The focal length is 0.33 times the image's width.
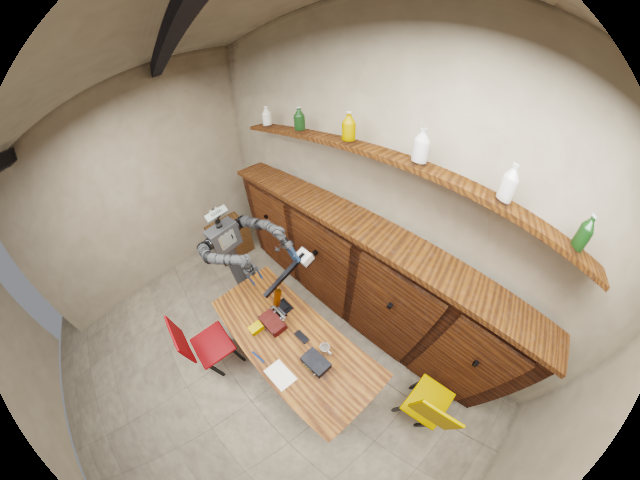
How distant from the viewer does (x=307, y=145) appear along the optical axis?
2067 millimetres

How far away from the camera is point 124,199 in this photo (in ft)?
6.908

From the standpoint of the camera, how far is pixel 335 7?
0.939 meters

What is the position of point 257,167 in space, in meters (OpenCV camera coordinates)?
(-0.828, -0.960, 2.642)

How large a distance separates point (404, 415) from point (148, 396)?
9.983 feet

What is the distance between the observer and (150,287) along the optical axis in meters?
2.841

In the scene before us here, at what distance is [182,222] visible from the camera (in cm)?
301.8

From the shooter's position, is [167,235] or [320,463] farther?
[167,235]

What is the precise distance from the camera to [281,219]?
7.583ft

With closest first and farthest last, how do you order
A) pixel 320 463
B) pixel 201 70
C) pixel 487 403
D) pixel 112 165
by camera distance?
pixel 320 463 → pixel 487 403 → pixel 112 165 → pixel 201 70

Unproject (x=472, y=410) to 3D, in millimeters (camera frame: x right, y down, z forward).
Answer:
(1730, 1934, 1423)

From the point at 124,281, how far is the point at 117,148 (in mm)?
2166

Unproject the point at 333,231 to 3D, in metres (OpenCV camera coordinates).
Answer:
(0.112, -0.070, 1.766)

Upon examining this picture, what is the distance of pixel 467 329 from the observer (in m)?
1.110

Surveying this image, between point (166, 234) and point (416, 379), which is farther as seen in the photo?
point (166, 234)

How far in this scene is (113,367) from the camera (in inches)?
65.90

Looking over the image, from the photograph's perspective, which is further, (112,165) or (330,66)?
(112,165)

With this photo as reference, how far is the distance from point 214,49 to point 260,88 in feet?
3.892

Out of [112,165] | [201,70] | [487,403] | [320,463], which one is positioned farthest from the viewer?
[201,70]

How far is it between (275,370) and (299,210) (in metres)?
1.369

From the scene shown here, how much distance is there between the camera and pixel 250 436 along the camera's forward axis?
1444 millimetres

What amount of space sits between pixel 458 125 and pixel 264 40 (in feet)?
7.157

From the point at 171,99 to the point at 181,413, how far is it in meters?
3.943
